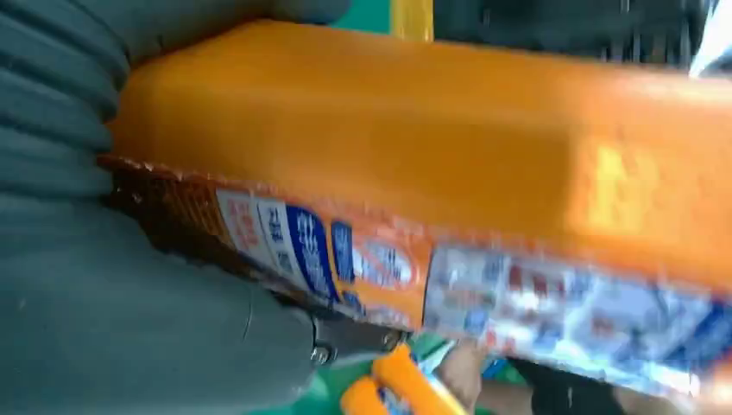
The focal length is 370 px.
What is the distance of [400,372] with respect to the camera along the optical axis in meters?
0.614
